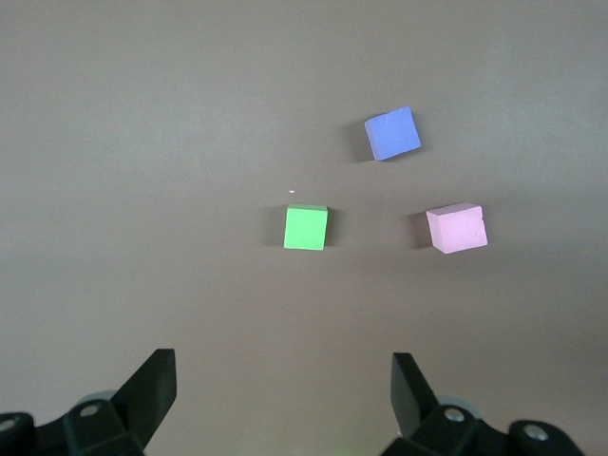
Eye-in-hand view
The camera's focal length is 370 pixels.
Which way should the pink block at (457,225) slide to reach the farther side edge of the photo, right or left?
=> left
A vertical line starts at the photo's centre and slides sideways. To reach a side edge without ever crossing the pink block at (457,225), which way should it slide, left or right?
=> left
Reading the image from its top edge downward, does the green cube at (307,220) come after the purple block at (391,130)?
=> yes
